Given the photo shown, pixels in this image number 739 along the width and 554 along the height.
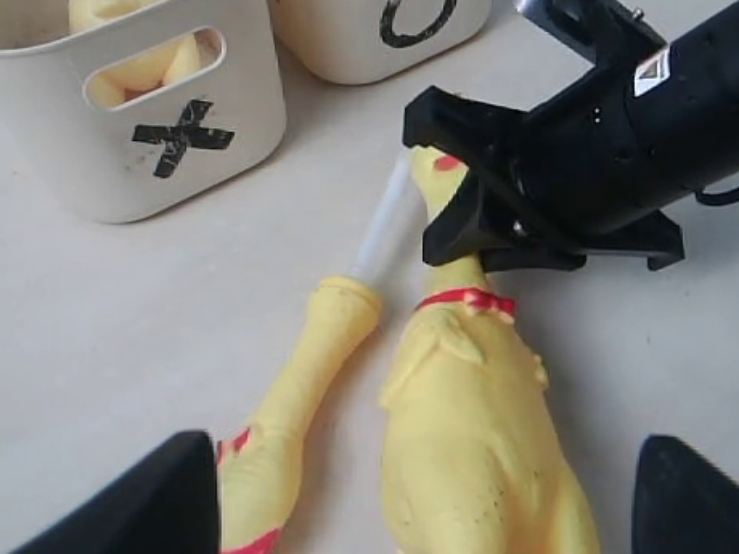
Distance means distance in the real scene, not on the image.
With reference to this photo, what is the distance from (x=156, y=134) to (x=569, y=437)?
29.0 centimetres

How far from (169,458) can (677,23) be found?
23.39 inches

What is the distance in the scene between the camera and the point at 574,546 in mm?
300

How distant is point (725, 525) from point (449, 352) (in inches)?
10.05

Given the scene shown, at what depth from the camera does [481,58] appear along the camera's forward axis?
0.592 m

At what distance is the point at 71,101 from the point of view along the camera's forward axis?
1.415ft

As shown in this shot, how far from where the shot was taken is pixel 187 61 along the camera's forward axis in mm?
528

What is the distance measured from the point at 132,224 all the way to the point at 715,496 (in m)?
0.477

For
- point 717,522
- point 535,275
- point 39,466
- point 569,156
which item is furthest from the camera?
point 535,275

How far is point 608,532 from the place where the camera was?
370 mm

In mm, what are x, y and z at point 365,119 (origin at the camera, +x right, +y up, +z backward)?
(-3, 112, -564)

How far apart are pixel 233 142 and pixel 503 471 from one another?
0.972 ft

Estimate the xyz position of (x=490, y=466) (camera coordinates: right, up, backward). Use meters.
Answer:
(0.047, -0.074, -0.306)

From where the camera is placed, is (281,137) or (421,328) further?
(281,137)

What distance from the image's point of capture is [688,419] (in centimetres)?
39.9

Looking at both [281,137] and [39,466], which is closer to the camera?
[39,466]

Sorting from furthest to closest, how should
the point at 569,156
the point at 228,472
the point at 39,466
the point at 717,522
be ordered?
the point at 39,466 → the point at 228,472 → the point at 569,156 → the point at 717,522

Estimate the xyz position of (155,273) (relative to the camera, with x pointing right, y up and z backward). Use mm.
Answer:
(-131, 2, -497)

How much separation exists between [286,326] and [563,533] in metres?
0.213

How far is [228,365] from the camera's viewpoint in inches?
17.75

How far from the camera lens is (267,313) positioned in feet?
1.540

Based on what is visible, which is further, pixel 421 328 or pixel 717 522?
pixel 421 328

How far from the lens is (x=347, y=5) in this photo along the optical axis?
1.688ft
